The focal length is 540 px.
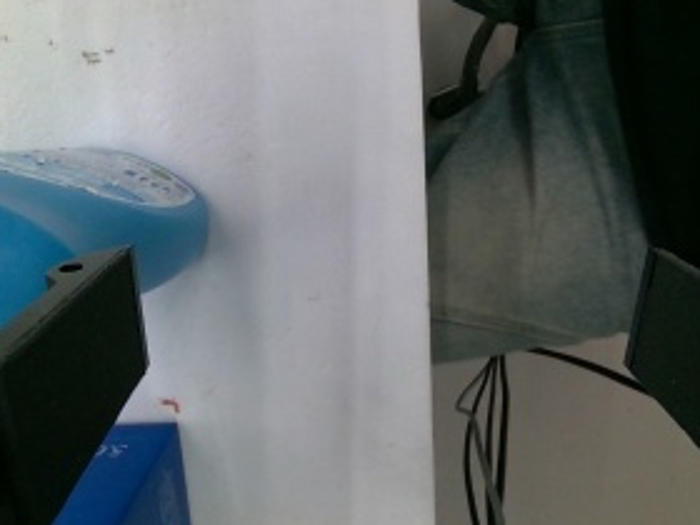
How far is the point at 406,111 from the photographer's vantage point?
0.904 ft

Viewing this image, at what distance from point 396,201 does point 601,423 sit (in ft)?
3.275

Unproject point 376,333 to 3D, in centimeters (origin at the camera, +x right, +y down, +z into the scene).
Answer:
(1.4, 3.9, 29.9)

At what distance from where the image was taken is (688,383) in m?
0.087

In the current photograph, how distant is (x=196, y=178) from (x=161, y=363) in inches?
4.11

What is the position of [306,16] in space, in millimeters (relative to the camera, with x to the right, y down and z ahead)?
(-22, -121, 265)

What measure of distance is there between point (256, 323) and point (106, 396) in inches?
8.15

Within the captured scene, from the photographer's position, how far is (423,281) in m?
0.294

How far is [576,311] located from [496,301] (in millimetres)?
59

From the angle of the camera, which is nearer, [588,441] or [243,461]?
[243,461]

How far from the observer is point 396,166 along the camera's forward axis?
281 millimetres

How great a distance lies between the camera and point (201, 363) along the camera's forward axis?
29.9 centimetres

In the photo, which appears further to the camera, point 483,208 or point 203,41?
point 483,208

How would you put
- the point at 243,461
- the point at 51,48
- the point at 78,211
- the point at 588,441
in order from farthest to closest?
the point at 588,441
the point at 243,461
the point at 51,48
the point at 78,211

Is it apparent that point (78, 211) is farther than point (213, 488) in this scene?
No

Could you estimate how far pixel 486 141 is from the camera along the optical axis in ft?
1.382

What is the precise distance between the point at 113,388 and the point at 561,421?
113.4 centimetres

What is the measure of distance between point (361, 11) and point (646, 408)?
1086 mm

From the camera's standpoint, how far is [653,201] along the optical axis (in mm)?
360

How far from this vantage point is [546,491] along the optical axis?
1116 mm

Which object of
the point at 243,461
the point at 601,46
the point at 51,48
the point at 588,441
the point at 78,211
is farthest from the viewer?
the point at 588,441

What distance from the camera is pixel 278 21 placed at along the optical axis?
26.5 cm

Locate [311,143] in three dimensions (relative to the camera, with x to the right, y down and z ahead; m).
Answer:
(-0.020, -0.061, 0.277)
